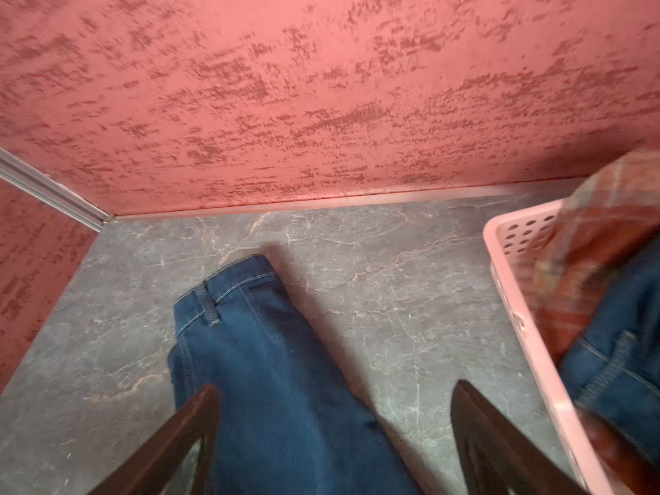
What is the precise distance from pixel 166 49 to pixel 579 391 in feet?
1.516

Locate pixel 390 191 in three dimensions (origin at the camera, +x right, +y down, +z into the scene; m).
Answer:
(0.091, -0.079, 0.416)

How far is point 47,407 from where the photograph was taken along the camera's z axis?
17.37 inches

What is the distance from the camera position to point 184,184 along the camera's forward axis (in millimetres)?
509

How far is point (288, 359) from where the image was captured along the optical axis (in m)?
0.302

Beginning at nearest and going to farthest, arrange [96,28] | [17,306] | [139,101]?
1. [96,28]
2. [139,101]
3. [17,306]

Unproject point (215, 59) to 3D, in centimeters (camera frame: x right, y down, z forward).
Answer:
(-12.1, -18.6, 29.1)

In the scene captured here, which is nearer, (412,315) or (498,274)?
(498,274)

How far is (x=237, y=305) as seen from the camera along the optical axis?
352mm

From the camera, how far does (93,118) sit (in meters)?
0.401

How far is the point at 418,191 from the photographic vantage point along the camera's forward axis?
395 mm

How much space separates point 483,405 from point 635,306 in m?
0.187

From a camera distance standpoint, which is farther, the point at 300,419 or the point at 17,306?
the point at 17,306

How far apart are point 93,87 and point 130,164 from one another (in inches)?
5.94

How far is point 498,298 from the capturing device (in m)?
0.299

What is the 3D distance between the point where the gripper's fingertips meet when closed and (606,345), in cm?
21.0

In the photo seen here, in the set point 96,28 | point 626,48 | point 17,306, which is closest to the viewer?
point 626,48

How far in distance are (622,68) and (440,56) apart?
0.153m

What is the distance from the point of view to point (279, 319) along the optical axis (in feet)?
1.075

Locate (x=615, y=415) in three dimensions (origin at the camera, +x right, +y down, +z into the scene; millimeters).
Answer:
(206, 113, 203)

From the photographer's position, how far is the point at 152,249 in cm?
53.6

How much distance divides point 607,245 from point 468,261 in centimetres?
12.9

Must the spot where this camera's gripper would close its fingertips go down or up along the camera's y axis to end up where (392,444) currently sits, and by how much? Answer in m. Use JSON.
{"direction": "down", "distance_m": 0.129}

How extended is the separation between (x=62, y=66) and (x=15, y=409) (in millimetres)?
509

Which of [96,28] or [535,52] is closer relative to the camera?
[535,52]

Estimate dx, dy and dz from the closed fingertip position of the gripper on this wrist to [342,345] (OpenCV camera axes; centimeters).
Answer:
(1.5, 6.0, 23.7)

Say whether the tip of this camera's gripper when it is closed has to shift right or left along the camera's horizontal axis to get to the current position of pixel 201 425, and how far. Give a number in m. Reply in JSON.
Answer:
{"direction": "left", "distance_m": 0.038}
